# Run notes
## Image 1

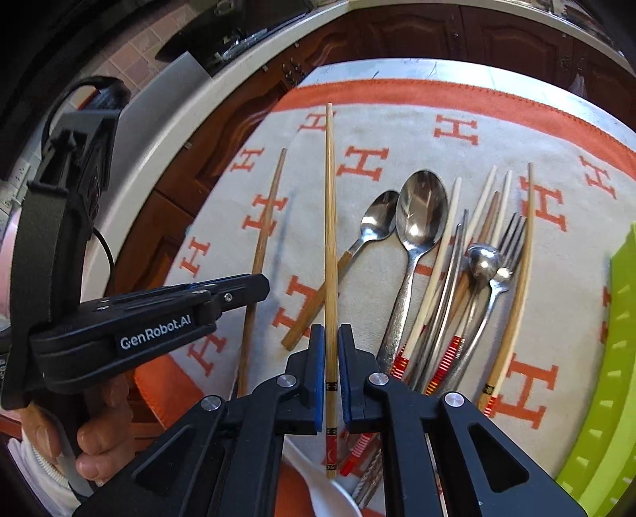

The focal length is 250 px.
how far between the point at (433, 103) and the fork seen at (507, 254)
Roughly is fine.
Approximately 8 inches.
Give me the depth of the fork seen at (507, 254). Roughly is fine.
Its depth is about 5 inches.
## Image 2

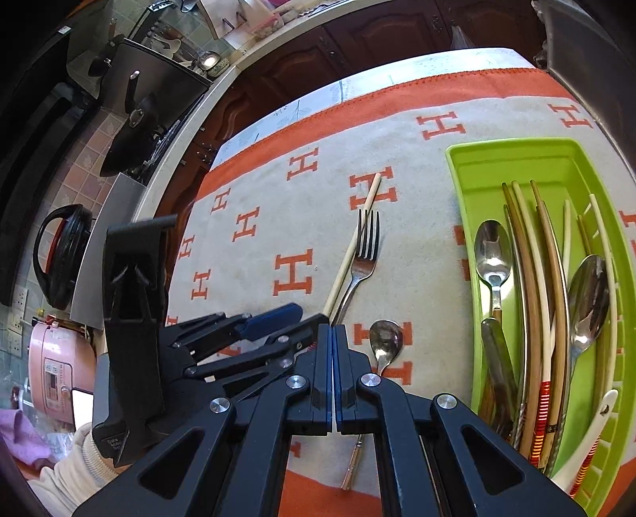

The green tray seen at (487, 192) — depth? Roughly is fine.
The green tray seen at (487, 192) sits about 6 inches away.
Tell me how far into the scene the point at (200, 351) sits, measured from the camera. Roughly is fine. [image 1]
I'd say 8 inches.
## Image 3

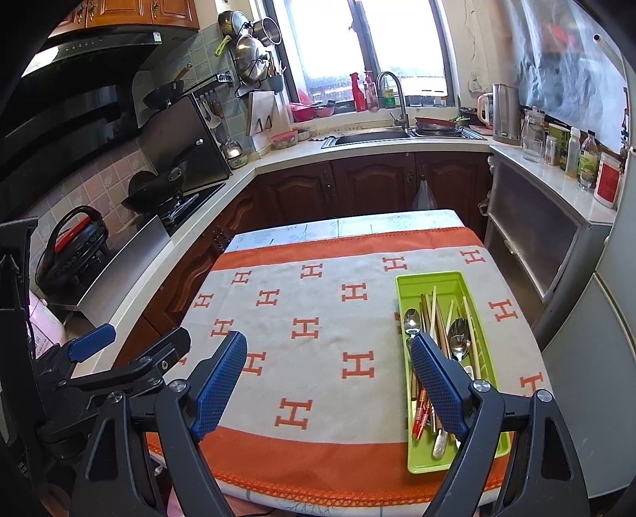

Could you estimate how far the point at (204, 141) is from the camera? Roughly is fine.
Close to 33 inches.
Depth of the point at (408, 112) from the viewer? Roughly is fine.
About 47 inches.
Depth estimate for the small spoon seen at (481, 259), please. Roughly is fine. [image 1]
Looks like 6 inches.
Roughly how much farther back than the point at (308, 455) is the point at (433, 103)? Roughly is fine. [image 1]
Around 3 inches, I think.
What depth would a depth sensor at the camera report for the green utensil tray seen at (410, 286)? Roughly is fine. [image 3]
Estimated at 16 inches.
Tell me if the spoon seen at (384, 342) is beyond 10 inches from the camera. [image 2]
No
